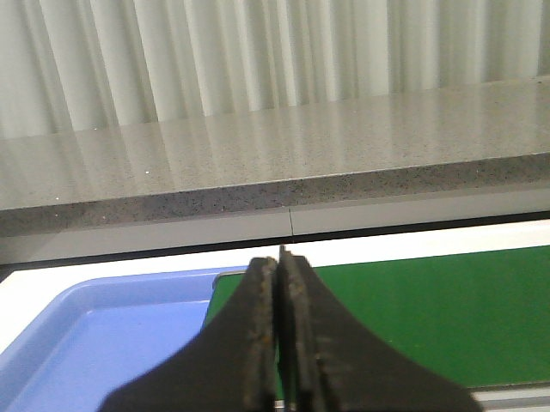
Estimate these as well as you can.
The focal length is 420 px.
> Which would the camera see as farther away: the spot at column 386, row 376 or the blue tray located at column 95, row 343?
My answer is the blue tray located at column 95, row 343.
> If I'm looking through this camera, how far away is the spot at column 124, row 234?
60cm or so.
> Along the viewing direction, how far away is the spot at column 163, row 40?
It's about 104cm away.
